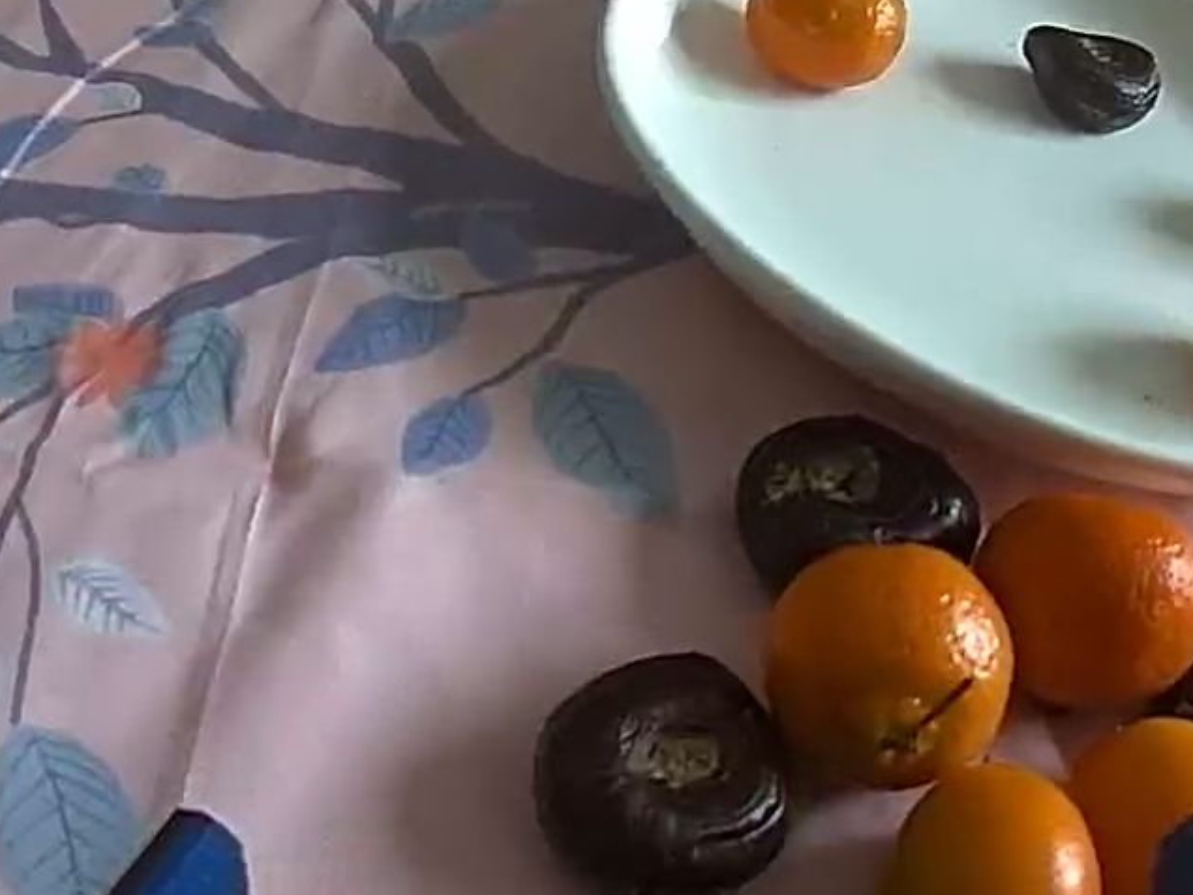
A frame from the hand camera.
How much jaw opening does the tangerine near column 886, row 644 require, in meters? About 0.038 meters across.
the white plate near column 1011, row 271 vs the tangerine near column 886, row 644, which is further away The white plate is further.
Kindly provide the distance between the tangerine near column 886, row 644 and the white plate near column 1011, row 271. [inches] approx 5.6 inches
